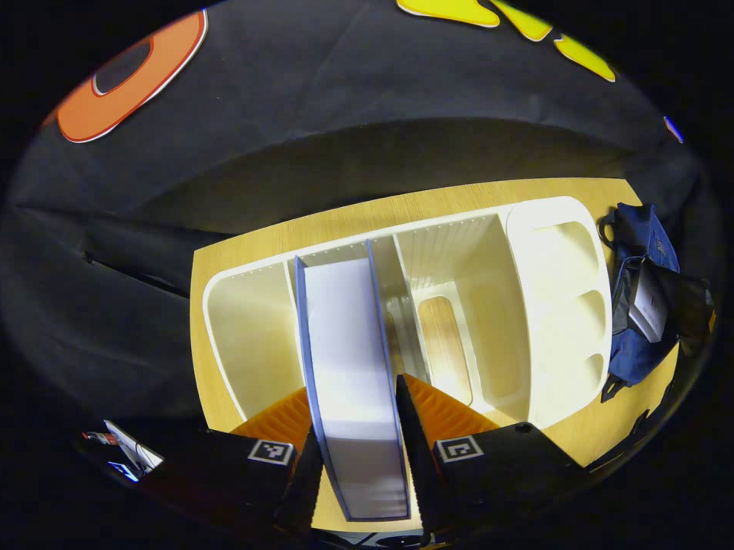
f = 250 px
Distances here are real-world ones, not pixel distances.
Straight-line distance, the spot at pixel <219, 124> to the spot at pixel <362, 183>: 20.4cm.
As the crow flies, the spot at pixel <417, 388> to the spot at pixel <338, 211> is 31.5cm.
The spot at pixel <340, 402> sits 10.1cm from the camera.
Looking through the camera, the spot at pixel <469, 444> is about 5.8cm away.
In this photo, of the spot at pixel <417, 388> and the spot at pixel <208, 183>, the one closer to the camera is the spot at pixel <417, 388>.
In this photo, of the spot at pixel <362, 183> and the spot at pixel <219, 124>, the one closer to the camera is the spot at pixel <219, 124>.
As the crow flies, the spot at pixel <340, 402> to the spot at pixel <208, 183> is 29.8cm.
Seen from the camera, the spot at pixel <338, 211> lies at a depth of 36.6cm.
